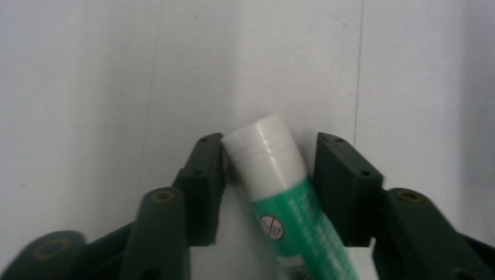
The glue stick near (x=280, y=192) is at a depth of 0.089 m.
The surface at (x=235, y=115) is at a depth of 0.112 m.
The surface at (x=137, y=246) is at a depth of 0.049 m.
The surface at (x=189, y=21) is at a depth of 0.112 m.
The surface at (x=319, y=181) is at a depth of 0.086 m.
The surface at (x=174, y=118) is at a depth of 0.110 m.
